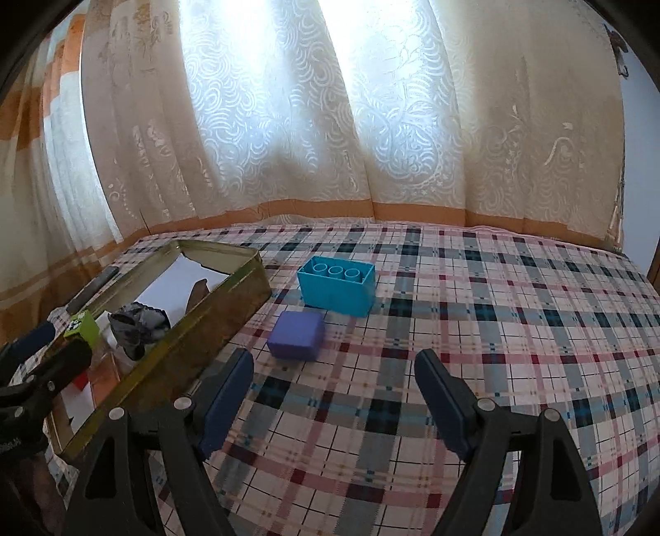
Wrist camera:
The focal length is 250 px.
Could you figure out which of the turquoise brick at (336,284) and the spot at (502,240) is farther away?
the spot at (502,240)
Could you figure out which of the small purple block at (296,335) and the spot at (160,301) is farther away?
the spot at (160,301)
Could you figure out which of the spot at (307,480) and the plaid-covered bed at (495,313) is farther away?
the plaid-covered bed at (495,313)
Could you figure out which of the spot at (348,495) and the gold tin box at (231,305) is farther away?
the gold tin box at (231,305)
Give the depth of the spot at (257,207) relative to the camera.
44.4 cm
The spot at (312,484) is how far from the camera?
11.5 cm
